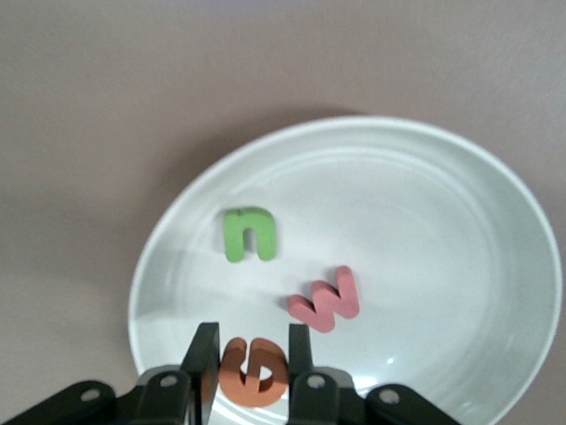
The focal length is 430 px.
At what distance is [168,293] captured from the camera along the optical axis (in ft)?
0.659

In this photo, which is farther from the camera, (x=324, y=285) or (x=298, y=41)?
(x=324, y=285)

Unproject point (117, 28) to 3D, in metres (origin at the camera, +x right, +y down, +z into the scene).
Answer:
(-0.067, -0.074, 0.169)

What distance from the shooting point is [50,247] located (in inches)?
7.97

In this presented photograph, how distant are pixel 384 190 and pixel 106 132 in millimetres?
125

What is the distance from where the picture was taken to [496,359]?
222mm

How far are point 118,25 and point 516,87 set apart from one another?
0.172m

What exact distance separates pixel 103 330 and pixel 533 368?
0.215m

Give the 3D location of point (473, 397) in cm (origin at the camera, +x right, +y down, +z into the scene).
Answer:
(10.0, 9.7, 22.8)

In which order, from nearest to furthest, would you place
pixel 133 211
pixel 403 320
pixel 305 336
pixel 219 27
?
pixel 305 336 < pixel 219 27 < pixel 133 211 < pixel 403 320

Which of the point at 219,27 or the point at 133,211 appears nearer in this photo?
the point at 219,27

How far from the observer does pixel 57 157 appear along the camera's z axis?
18.7cm

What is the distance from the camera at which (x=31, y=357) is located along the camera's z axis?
8.83 inches

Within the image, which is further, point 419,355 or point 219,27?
point 419,355

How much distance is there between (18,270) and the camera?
8.10 inches

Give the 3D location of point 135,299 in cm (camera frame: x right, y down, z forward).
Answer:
(-6.3, 3.7, 18.6)

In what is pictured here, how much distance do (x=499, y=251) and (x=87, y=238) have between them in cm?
19.5

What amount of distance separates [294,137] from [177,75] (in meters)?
0.057

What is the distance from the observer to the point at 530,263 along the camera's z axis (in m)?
0.198

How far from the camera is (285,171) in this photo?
18.8cm

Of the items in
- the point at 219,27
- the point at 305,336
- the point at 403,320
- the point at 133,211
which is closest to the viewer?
the point at 305,336

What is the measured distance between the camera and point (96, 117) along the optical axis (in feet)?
0.596

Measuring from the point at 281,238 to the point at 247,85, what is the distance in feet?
0.234
